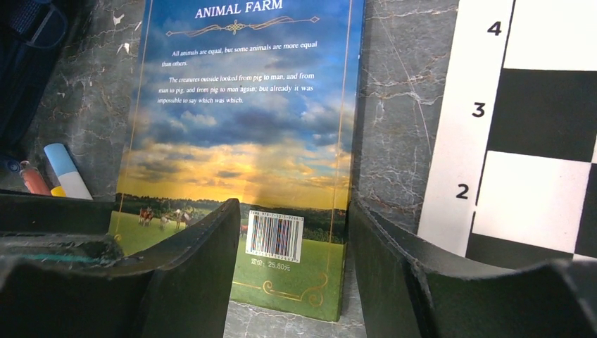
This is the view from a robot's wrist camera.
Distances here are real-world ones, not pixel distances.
The direct distance between the point at (280, 291) and the point at (493, 90) works out to 0.136 meters.
Looking at the point at (54, 197) and the point at (280, 291), the camera sits closer to the point at (280, 291).
Checking the point at (25, 205) against the point at (493, 90), the farther from the camera turns out to be the point at (25, 205).
From the lens, the point at (156, 204) is about 0.181 meters away.
